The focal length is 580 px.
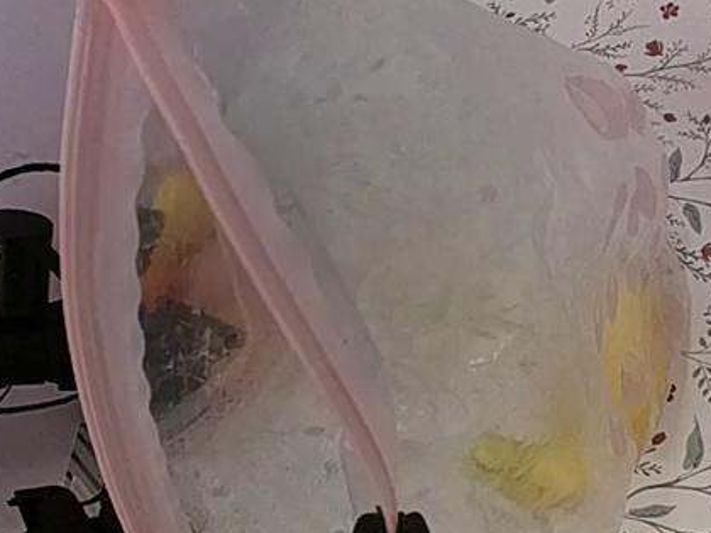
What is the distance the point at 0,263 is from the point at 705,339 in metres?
0.451

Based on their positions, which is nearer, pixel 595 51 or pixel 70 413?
pixel 595 51

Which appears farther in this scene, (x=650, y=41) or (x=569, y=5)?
(x=569, y=5)

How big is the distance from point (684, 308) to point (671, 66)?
0.184 meters

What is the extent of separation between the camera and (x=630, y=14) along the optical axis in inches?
15.69

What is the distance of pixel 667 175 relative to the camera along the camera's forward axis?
34.2cm

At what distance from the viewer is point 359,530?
86 mm

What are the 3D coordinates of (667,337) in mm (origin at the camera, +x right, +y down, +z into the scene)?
(187, 45, 311)

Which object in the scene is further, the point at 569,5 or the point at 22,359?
the point at 569,5

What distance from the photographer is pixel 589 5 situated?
42.4 cm

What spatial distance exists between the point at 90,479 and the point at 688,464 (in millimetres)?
658

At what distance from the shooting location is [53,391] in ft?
2.155

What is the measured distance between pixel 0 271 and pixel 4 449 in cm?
42.1

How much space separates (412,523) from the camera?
0.087 m

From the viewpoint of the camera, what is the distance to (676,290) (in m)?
0.322

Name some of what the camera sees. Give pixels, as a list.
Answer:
- zipper (237,234)

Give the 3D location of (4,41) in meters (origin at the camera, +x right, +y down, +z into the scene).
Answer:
(-0.390, -0.241, 0.521)

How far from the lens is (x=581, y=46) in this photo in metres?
0.419
